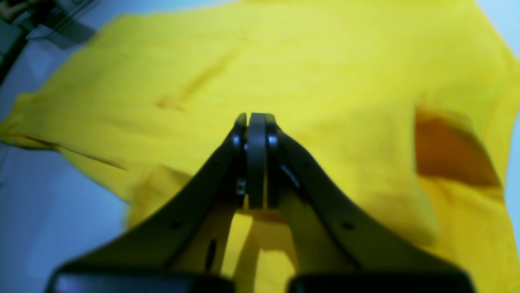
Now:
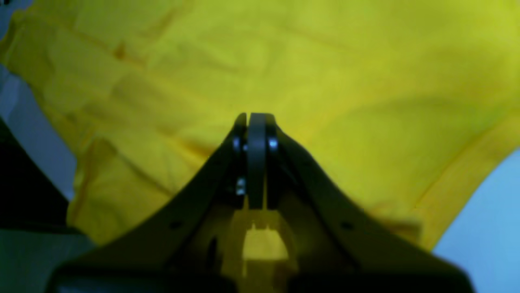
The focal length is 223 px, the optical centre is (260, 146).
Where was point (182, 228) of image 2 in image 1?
on the gripper
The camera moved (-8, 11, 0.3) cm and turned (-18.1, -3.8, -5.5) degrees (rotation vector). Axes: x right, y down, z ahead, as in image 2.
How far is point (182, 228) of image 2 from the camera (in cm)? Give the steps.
Same point in image 1: it moves with the camera, so can't triangulate
Estimated depth ≈ 5.6 cm
